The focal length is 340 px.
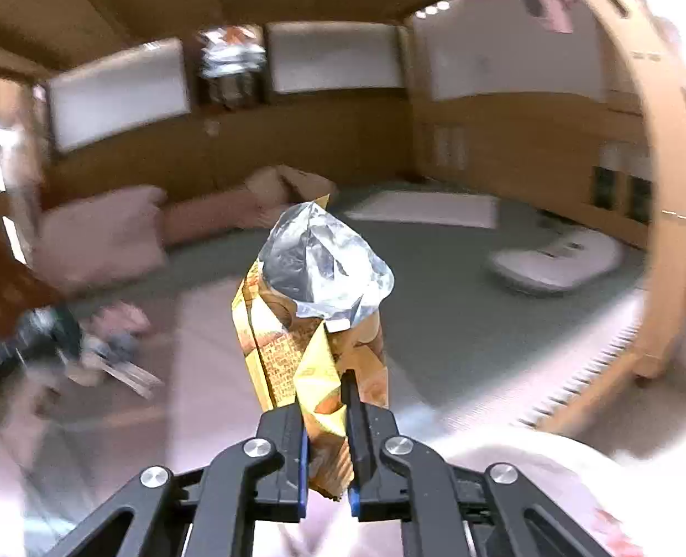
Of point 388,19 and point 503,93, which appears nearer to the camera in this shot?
point 503,93

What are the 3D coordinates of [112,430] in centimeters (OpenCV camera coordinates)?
(-33.5, 21.9, 37.5)

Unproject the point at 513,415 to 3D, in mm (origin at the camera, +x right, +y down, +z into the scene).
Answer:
(220, 172, 370)

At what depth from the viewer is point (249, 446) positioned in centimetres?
7.9

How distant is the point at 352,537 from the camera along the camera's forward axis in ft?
0.663

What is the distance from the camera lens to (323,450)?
3.83 inches

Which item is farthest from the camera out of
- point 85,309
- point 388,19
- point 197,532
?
point 388,19

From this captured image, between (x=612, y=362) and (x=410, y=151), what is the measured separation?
5.160 ft

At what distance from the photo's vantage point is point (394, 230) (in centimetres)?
103.4

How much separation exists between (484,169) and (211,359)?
130.6 cm

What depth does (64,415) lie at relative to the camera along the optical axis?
0.392 meters

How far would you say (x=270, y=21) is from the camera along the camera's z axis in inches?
48.65

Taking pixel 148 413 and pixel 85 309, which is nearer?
pixel 148 413

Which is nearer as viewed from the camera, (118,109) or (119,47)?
(119,47)

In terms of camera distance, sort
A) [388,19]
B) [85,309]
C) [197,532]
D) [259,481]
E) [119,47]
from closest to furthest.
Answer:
[197,532]
[259,481]
[85,309]
[119,47]
[388,19]

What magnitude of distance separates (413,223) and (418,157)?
0.848 meters

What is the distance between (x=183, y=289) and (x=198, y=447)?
20.45 inches

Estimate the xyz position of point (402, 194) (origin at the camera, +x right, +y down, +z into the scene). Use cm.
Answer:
(26.1, -37.2, 145.6)

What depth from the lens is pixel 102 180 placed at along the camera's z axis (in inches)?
48.69

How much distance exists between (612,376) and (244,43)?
6.552 ft

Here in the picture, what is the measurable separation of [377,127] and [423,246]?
3.387 feet

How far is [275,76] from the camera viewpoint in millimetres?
1414

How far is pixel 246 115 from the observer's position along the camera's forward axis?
55.41 inches
